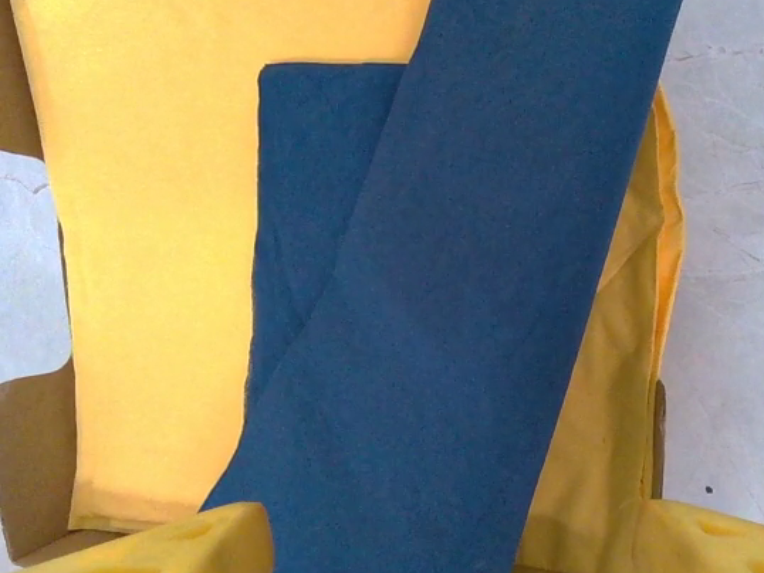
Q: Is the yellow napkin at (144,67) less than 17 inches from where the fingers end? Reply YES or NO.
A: YES
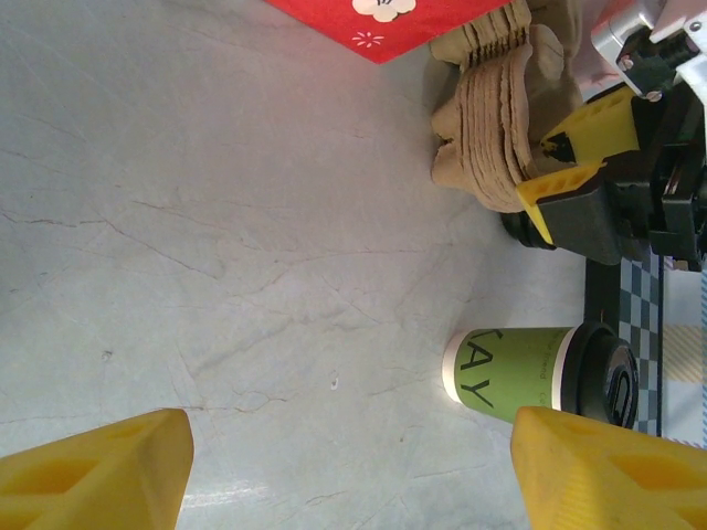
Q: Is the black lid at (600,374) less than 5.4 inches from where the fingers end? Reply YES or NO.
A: NO
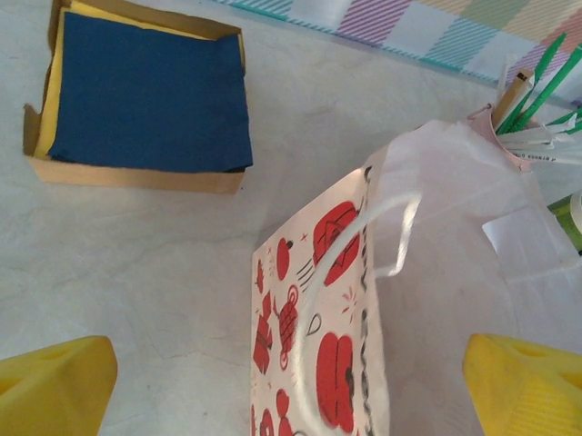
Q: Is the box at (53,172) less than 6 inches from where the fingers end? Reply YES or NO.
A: NO
